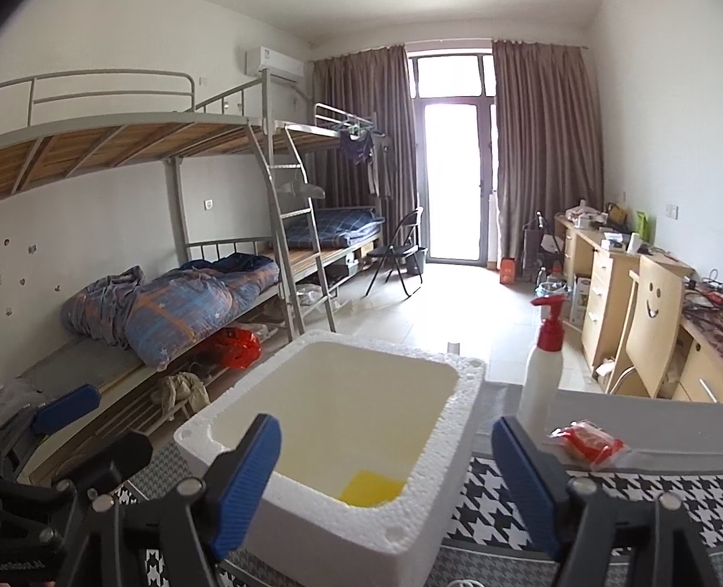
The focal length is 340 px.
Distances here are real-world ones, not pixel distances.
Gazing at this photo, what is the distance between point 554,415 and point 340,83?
13.621ft

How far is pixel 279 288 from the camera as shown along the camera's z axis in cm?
205.9

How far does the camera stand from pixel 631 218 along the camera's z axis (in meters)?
2.020

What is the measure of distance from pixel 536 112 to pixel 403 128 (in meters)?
1.462

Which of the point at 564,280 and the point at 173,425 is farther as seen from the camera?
the point at 564,280

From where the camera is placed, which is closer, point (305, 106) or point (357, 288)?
point (357, 288)

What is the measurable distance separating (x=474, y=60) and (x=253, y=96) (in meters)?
2.409

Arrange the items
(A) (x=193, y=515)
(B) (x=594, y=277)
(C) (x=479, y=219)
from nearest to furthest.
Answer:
(A) (x=193, y=515), (B) (x=594, y=277), (C) (x=479, y=219)

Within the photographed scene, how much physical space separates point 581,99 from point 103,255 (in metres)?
4.417

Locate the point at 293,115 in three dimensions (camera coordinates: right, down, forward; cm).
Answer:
(-82.8, -213.2, 352.1)

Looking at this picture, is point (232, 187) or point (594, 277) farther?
point (232, 187)

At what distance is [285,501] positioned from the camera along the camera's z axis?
137mm

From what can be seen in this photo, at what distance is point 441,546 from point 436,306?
2521mm

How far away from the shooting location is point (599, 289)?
1508 mm

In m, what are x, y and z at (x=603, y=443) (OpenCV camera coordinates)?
(0.277, 0.166, 0.278)

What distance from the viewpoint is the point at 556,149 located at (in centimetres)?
282.6

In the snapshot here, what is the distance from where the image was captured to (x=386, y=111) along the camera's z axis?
11.071ft

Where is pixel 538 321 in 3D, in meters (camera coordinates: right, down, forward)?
(1.348, 0.187, 2.289)

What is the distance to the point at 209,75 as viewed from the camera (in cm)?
228.8

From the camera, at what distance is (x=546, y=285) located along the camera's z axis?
2.265 m

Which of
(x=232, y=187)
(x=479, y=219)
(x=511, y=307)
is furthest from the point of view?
(x=479, y=219)

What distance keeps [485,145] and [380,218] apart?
144.6cm

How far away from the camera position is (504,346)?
6.562 ft
